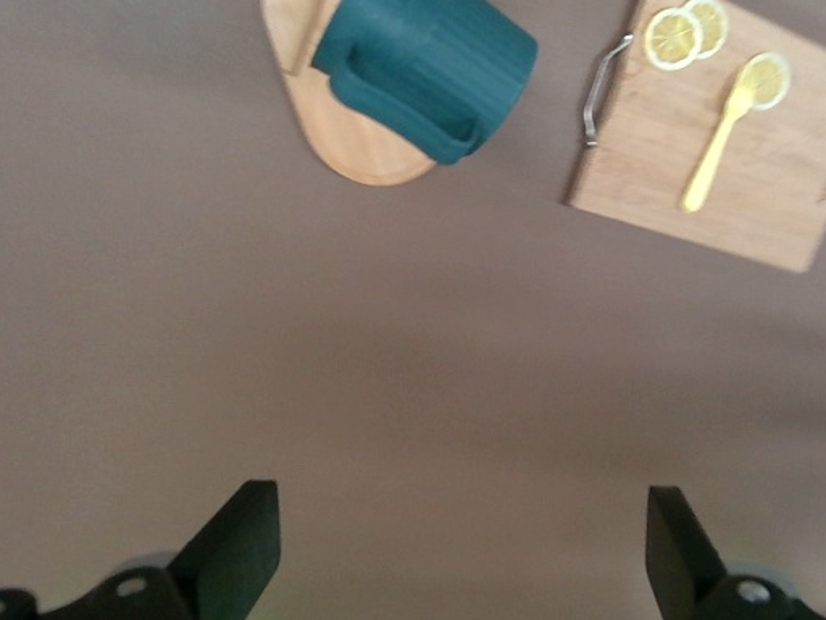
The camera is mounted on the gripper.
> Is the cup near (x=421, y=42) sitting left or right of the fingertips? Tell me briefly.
Left.
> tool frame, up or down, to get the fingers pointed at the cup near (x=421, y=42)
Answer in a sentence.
You'd move up.
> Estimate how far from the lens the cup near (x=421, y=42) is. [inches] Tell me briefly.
9.6 in from the camera.
